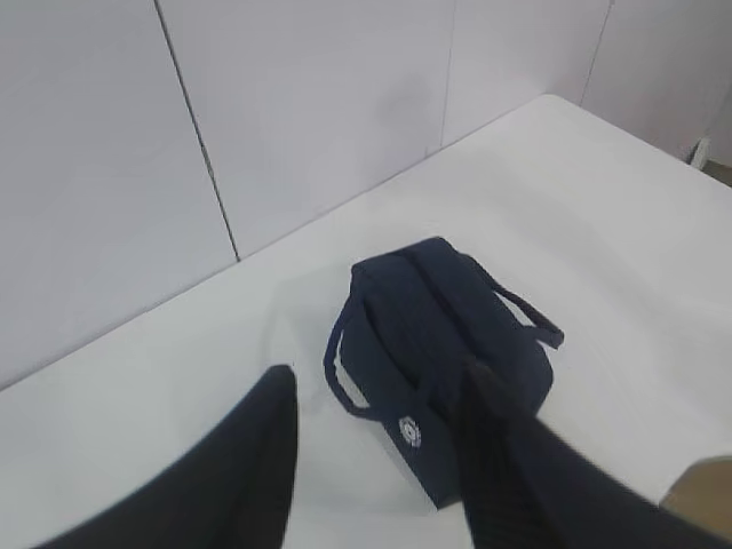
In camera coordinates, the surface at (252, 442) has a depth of 85 mm.
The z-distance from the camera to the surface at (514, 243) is 825 mm.
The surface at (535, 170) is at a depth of 929 mm.
